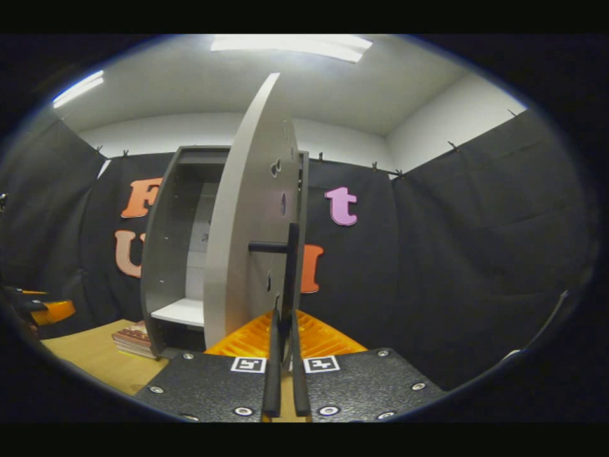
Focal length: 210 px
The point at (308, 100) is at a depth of 2.015 m.
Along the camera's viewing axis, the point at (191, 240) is 0.722 m out.
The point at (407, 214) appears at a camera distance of 1.150 m.
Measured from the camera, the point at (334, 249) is 1.058 m away.
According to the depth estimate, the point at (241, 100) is 1.959 m from the camera.
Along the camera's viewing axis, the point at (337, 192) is 1.190 m out.
